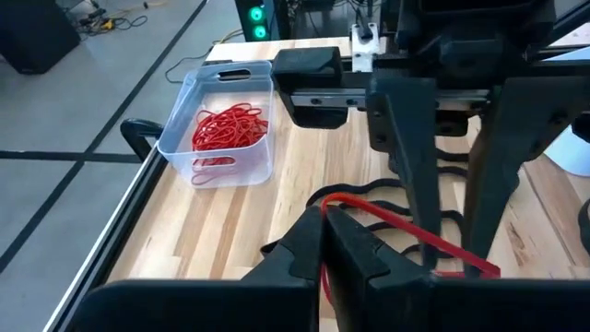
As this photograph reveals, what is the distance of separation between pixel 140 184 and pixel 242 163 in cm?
16.2

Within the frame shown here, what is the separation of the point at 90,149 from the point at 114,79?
0.825 metres

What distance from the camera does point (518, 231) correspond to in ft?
1.057

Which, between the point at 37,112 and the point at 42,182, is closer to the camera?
the point at 42,182

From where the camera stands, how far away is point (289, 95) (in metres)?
0.167

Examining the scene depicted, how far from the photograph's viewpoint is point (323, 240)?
81mm

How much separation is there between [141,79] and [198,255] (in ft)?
7.912

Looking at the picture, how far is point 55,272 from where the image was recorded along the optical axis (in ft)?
4.355

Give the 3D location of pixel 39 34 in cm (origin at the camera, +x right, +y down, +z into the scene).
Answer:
(-222.5, -115.3, 255.1)

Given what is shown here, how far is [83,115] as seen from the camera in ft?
6.938

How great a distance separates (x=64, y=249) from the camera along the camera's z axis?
1.400 meters

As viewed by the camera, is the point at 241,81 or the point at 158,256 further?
the point at 241,81

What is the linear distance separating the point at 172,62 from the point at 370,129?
266.9 cm

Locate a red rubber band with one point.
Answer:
(412, 230)

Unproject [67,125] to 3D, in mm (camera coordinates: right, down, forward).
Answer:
(-1594, -295, 2054)

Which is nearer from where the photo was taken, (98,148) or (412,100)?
(412,100)

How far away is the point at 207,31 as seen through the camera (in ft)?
8.980

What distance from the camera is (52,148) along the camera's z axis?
1.914 metres
